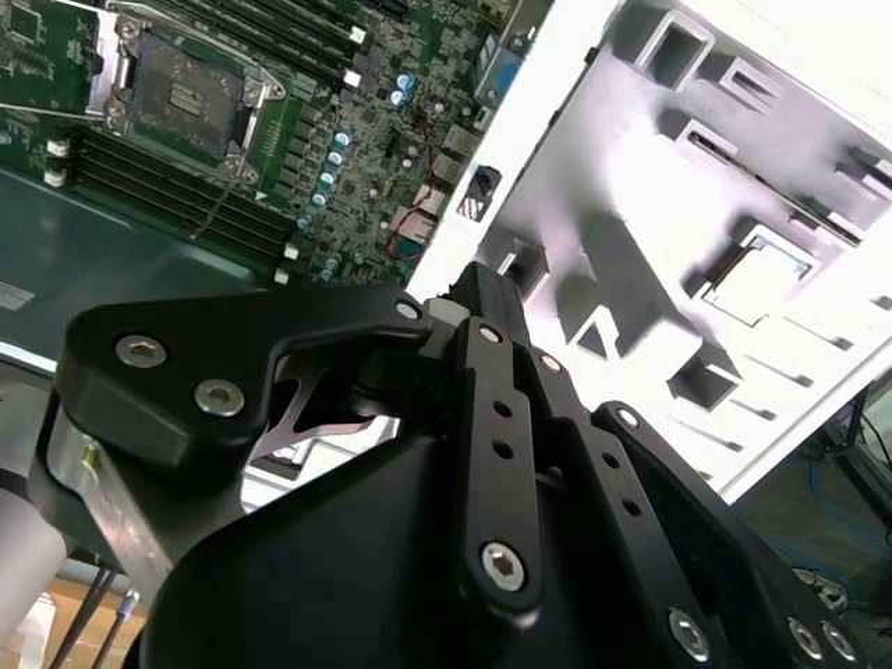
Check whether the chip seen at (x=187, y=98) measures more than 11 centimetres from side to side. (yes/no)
no
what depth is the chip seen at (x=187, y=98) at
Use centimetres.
32.0 centimetres
